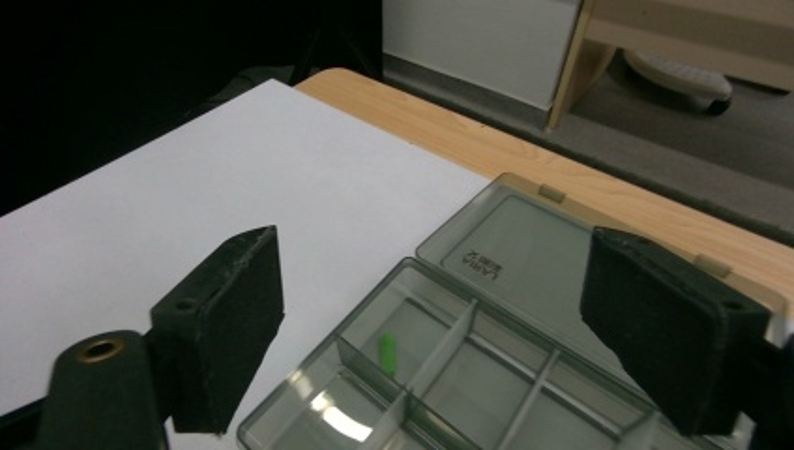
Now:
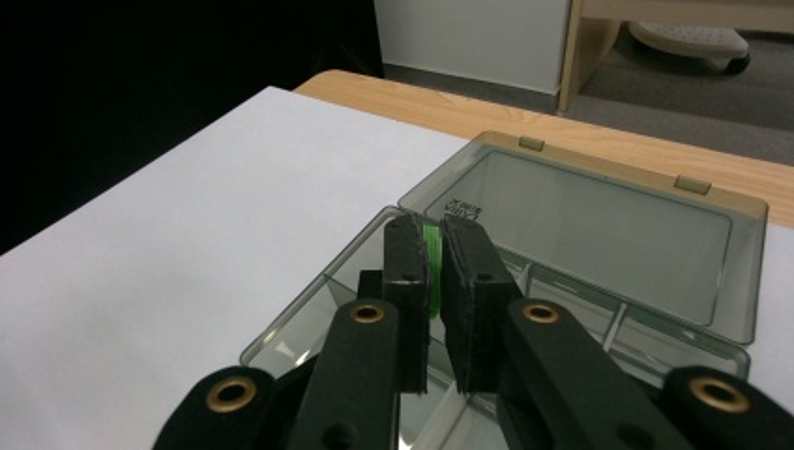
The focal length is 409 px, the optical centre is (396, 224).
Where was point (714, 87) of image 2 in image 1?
[695, 124]
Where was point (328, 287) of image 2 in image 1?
[336, 345]
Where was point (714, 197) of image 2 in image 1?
[732, 283]
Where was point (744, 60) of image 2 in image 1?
[725, 103]
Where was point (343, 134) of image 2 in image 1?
[351, 149]
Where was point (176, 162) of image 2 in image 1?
[163, 154]
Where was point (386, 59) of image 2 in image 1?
[386, 49]
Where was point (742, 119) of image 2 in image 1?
[717, 160]
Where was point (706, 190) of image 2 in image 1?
[726, 273]
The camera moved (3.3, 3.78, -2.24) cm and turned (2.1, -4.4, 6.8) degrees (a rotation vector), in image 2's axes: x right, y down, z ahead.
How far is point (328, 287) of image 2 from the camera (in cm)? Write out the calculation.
Match in image 1: (336, 345)
Lens distortion: small
Without the rotation = (336, 345) rotated by (-2.1, 4.4, -6.8) degrees = (383, 365)
Shift in y = 365 - 287 = 78 px
Pixels from centre = 365 - 224 = 141 px
Depth = (focal length × move down - pixels from centre × move ahead) / shift = (409 × 3.78 - 141 × (-2.24)) / 78 = (1546.02 - (-315.84)) / 78 = 1861.86 / 78 = 23.9 cm
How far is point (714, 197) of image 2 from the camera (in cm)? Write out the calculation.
Match in image 1: (732, 283)
Lens distortion: small
Without the rotation = (732, 283) rotated by (-2.1, 4.4, -6.8) degrees = (796, 258)
Shift in x = 796 - 714 = 82 px
Pixels from centre = 796 - 396 = 400 px
Depth = (focal length × move right - pixels from centre × move ahead) / shift = (409 × 3.3 - 400 × (-2.24)) / 82 = (1349.7 - (-896)) / 82 = 2245.7 / 82 = 27.4 cm
